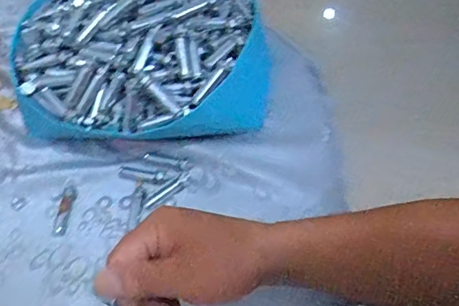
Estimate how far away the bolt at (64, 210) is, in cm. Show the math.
Edges: (72, 185), (56, 236)
Physical size ≈ 5.5 cm
Apparent size = √((72 − 56)² + (236 − 185)²) = 53 px
Focal length ≈ 460 px
Depth = focal length × physical size ÷ apparent size = 460 × 5.5 ÷ 53 = 47.7 cm
